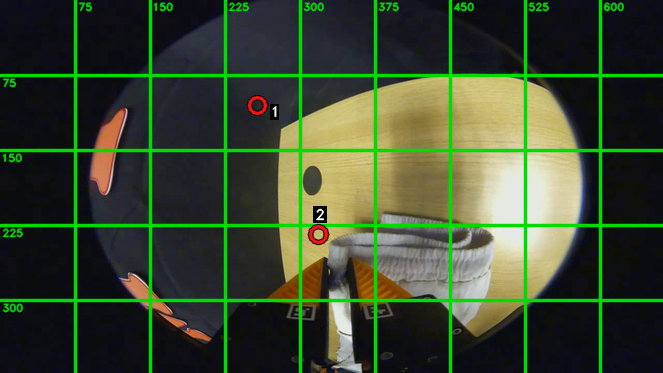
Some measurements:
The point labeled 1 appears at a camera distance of 31.8 centimeters.
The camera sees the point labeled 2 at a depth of 28.9 centimeters.
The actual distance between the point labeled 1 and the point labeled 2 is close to 35.9 centimeters.
